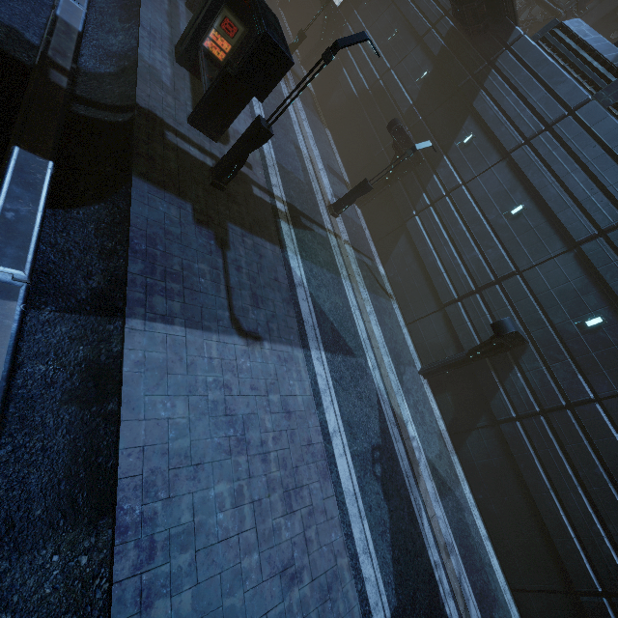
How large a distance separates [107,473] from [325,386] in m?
5.95

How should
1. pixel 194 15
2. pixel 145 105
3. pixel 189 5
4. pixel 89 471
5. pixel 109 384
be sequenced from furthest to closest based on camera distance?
pixel 189 5, pixel 194 15, pixel 145 105, pixel 109 384, pixel 89 471

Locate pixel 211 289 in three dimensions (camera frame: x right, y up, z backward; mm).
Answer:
(-2434, 496, -7750)

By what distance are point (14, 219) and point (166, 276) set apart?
2.62 m

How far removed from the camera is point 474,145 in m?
17.3

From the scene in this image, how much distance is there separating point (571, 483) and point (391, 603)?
9192 millimetres

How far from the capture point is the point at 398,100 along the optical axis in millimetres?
21266

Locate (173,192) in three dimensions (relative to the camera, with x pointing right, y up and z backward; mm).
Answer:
(-3633, 3115, -8273)

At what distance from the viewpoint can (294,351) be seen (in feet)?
29.7

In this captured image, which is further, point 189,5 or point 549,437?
point 189,5

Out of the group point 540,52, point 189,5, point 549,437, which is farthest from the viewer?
point 540,52

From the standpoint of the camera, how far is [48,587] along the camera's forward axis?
4.12 meters

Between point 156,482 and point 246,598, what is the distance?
8.22ft

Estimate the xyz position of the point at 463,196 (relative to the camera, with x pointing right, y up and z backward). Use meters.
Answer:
(8.48, 6.15, -16.91)

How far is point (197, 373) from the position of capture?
6395mm

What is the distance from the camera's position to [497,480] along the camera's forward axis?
1355cm

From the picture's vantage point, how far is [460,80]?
60.7ft

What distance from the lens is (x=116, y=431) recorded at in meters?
4.97

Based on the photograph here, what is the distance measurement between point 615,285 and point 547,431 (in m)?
6.40

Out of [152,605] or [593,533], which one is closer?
[152,605]

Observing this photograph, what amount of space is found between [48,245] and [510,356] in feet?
55.1

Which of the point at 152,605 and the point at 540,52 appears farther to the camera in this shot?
the point at 540,52

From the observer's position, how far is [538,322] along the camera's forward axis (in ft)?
44.7
